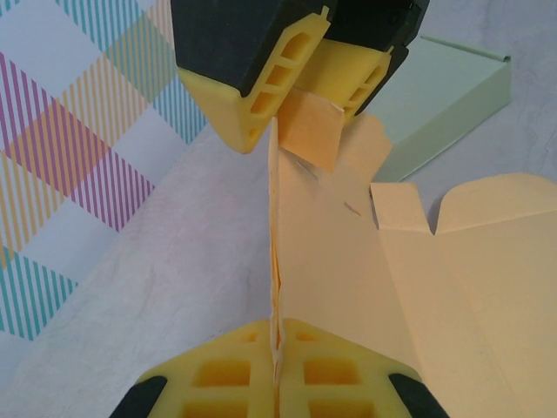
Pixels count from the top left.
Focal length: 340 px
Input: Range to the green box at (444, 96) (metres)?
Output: Approximately 0.281 metres.
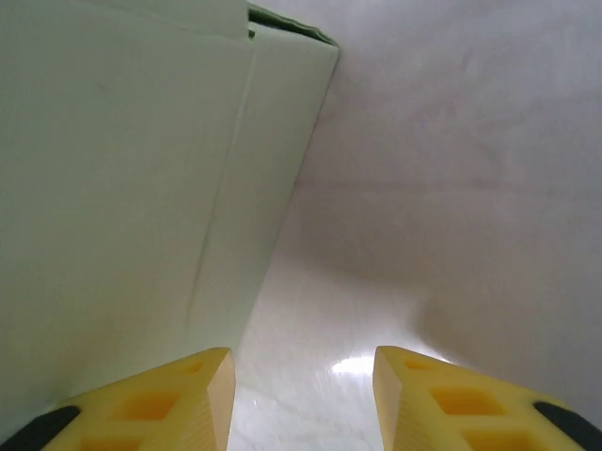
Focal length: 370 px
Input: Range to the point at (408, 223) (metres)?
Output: Approximately 0.097 metres.
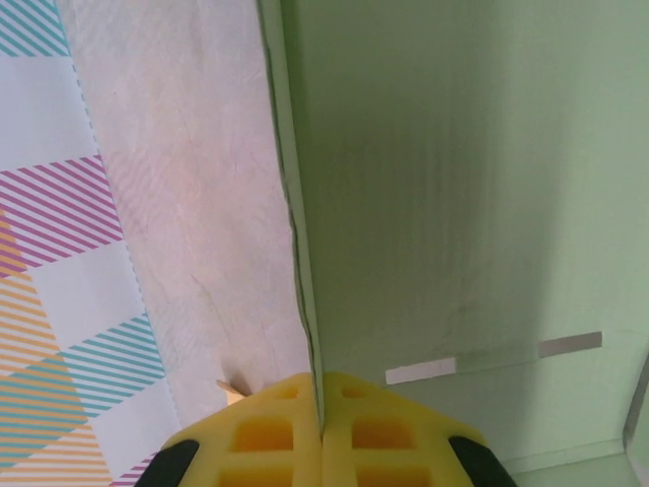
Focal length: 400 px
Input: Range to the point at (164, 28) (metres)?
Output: Approximately 0.229 metres.
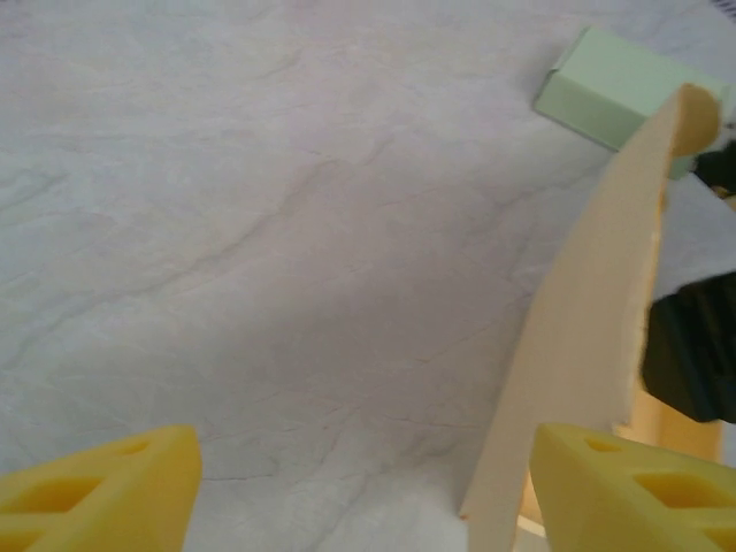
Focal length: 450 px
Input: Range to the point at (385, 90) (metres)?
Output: Approximately 0.424 metres.
